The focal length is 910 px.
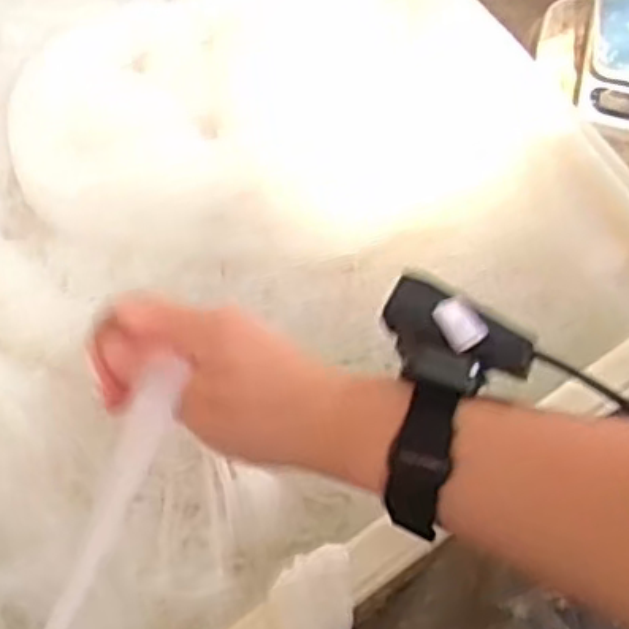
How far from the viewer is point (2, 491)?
1.769 ft

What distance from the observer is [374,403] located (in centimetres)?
40.9

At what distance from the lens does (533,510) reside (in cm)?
37.5

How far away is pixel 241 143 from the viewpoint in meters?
0.642

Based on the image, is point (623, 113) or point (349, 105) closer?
point (349, 105)

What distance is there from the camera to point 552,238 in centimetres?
60.4

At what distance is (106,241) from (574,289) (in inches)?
12.23

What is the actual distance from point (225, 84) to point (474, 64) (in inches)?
7.10

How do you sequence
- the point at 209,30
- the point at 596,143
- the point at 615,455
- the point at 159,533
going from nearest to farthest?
the point at 615,455
the point at 159,533
the point at 596,143
the point at 209,30

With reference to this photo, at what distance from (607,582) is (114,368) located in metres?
0.229

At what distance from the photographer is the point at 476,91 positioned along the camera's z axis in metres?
0.634

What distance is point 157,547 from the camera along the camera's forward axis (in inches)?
20.80

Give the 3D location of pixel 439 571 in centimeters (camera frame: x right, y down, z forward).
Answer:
(8.5, 17.3, 63.2)

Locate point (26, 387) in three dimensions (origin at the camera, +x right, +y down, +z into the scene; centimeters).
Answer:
(-17.3, 4.3, 56.0)

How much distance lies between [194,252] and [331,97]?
153 millimetres

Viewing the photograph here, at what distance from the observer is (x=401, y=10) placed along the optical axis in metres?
0.665

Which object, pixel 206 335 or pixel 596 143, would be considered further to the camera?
pixel 596 143

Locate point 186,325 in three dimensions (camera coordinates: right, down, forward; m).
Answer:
(-0.058, 0.005, 0.415)

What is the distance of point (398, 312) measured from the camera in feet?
1.395

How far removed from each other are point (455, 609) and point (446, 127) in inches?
12.82

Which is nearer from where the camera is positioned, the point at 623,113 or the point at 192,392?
the point at 192,392

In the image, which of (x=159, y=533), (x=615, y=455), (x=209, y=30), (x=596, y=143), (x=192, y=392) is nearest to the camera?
(x=615, y=455)

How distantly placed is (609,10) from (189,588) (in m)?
0.652
